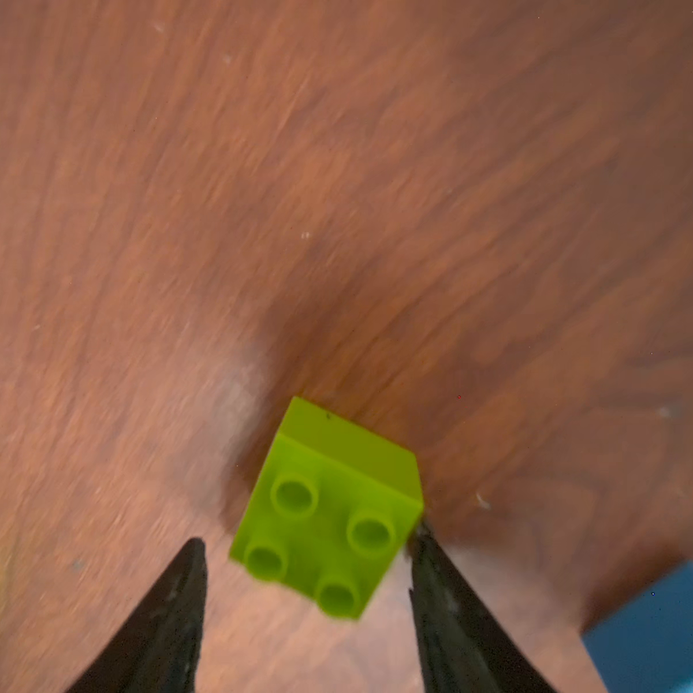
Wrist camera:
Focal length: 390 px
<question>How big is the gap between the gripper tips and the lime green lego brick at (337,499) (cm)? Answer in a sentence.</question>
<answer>The distance separating the lime green lego brick at (337,499) from the fingertips is 3.0 centimeters.</answer>
